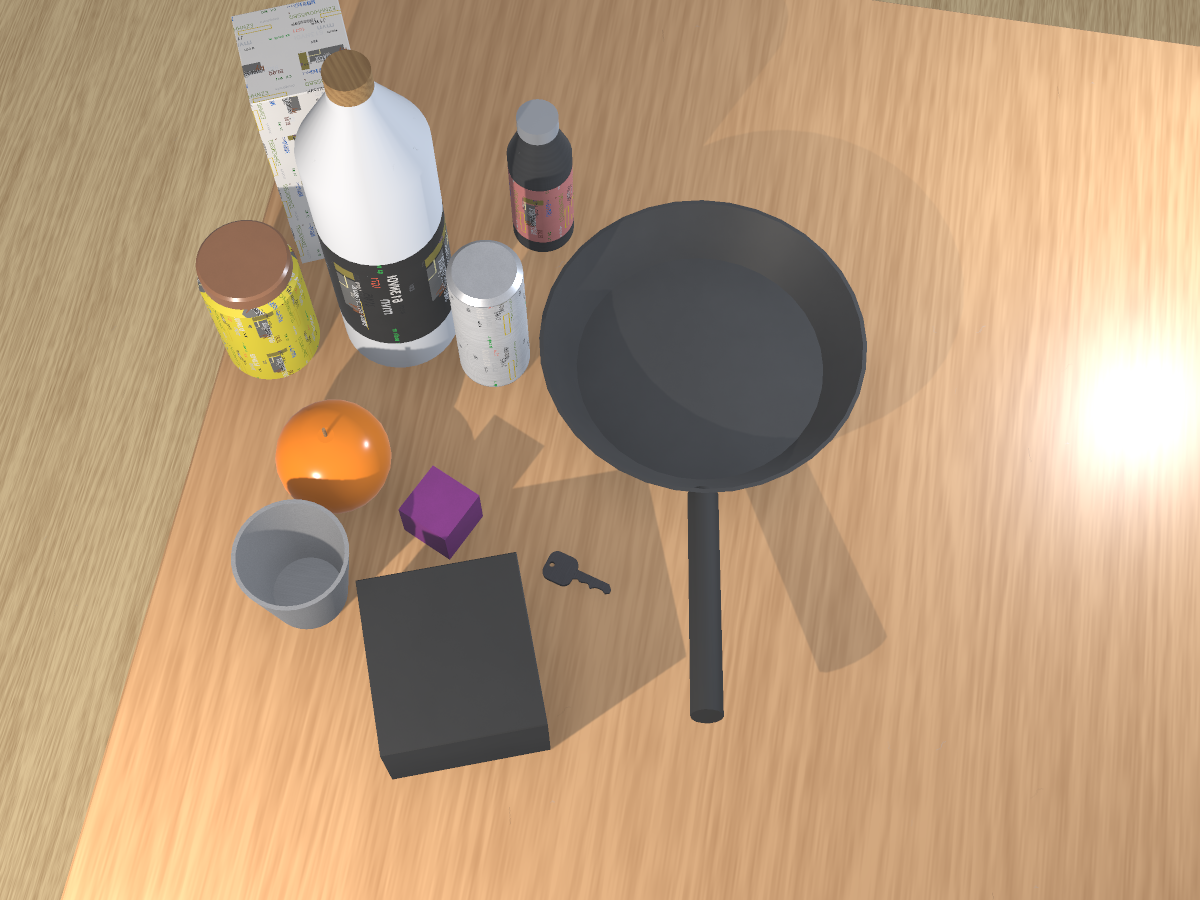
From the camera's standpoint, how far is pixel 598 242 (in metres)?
1.251

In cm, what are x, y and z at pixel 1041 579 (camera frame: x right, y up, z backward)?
(31.6, -9.3, -118.9)

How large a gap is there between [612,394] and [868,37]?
0.392 metres

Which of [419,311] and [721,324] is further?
[721,324]

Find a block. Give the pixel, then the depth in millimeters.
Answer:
(441, 512), 1165 millimeters

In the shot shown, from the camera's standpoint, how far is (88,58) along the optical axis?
2.108 m

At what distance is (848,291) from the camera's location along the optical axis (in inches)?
48.45

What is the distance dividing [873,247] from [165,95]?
1133mm

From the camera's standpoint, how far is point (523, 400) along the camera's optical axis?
1244mm

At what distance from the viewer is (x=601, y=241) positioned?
49.31 inches

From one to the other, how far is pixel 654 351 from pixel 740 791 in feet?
1.105

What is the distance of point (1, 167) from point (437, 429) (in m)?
1.070

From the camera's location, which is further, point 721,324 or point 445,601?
point 721,324

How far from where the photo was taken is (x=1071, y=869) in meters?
1.108

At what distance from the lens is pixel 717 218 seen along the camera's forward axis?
1.267m

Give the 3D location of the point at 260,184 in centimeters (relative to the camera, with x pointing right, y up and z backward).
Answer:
(-41.6, 32.6, -203.4)

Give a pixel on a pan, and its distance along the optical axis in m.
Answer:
(703, 370), 1.250 m

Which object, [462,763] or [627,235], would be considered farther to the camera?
[627,235]

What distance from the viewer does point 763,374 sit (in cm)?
124.9
